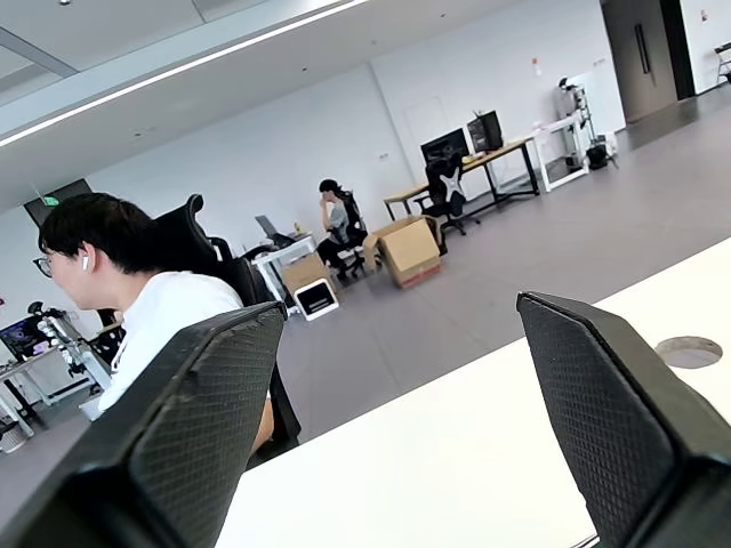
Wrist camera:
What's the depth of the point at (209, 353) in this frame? 2.6 inches
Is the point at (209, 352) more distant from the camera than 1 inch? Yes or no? Yes
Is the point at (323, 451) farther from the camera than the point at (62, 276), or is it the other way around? The point at (62, 276)
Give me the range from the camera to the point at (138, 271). 31.0 inches
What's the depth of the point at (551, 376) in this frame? 3.3 inches
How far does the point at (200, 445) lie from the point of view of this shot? 2.5 inches
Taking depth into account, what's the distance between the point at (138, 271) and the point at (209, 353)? 34.9 inches
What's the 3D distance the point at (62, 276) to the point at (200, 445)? 38.8 inches
